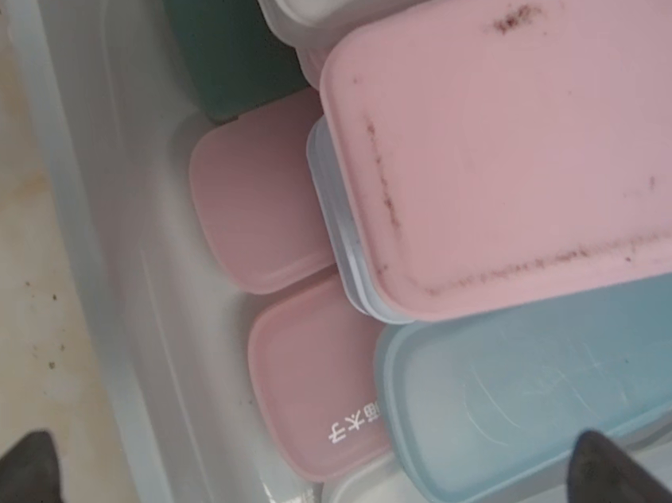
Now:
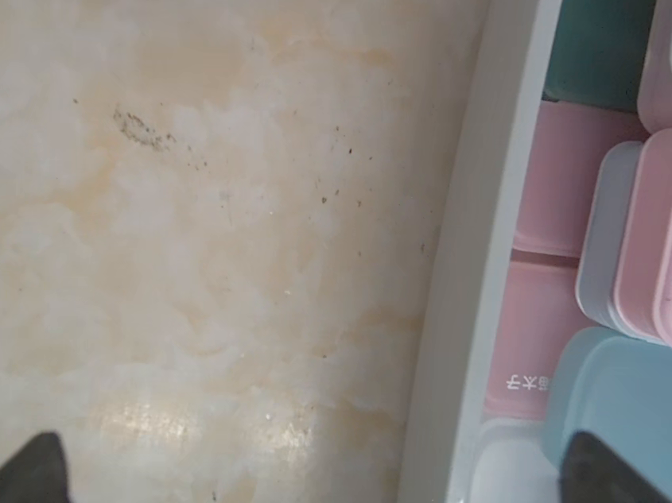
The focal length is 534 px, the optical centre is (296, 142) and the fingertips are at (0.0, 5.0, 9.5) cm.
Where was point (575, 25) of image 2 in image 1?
[220, 30]
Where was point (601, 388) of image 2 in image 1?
[424, 388]
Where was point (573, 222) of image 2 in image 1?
[312, 227]
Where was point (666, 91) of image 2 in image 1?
[305, 51]
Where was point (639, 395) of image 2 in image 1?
[489, 362]
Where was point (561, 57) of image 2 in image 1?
[211, 74]
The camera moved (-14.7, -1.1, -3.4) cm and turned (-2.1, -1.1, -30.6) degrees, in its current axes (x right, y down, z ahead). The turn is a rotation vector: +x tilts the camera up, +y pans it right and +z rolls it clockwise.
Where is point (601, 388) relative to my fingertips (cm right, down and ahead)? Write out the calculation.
Match in image 1: (424, 388)
Lens distortion: small
Without the rotation = (424, 388) rotated by (2.1, 1.1, 30.6) degrees = (296, 399)
Shift in x = 296 - 601 = -305 px
Pixels from centre = 296 - 296 = 0 px
Depth = (focal length × move right - pixels from centre × move ahead) / shift = (534 × (-14.7) - 0 × (-3.4)) / (-305) = (-7849.8 - 0) / (-305) = -7849.8 / (-305) = 25.7 cm
Right of the camera ≈ 14.7 cm
Down from the camera ≈ 11.1 cm
Offset = (right, down, depth) - fingertips = (14.7, 11.1, 25.7) - (0.0, 5.0, 9.5) = (14.7, 6.1, 16.2) cm
Between the fingers? no
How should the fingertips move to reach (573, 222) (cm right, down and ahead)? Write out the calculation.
Match in image 1: (312, 227)
Lens distortion: small
Without the rotation = (312, 227) rotated by (2.1, 1.1, 30.6) degrees = (281, 207)
Shift in x = 281 - 573 = -292 px
Pixels from centre = 281 - 296 = -15 px
Depth = (focal length × move right - pixels from centre × move ahead) / shift = (534 × (-14.7) - (-15) × (-3.4)) / (-292) = (-7849.8 - 51) / (-292) = -7900.8 / (-292) = 27.1 cm
Right of the camera ≈ 14.0 cm
Down from the camera ≈ 3.7 cm
Offset = (right, down, depth) - fingertips = (14.0, 3.7, 27.1) - (0.0, 5.0, 9.5) = (14.0, -1.3, 17.6) cm
Between the fingers? no
